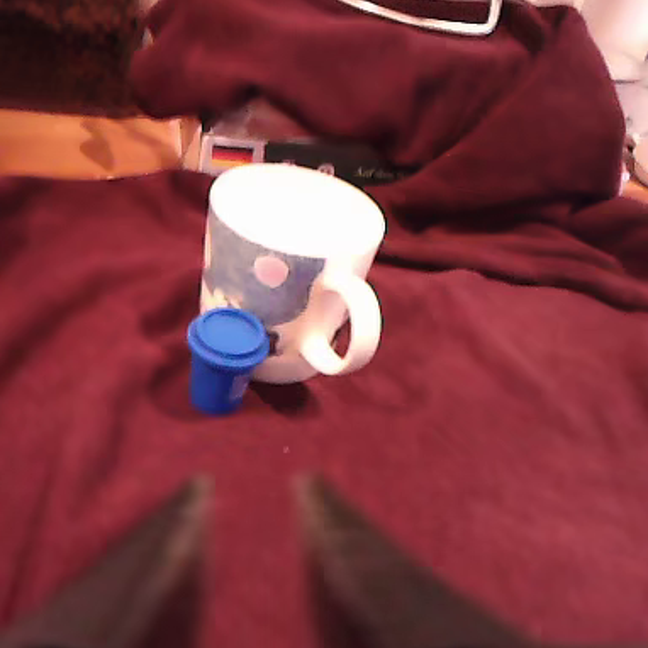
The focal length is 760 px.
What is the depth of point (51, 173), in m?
0.511
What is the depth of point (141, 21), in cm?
57.2
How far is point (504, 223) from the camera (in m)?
0.507
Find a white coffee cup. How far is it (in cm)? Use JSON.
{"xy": [292, 238], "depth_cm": 33.6}
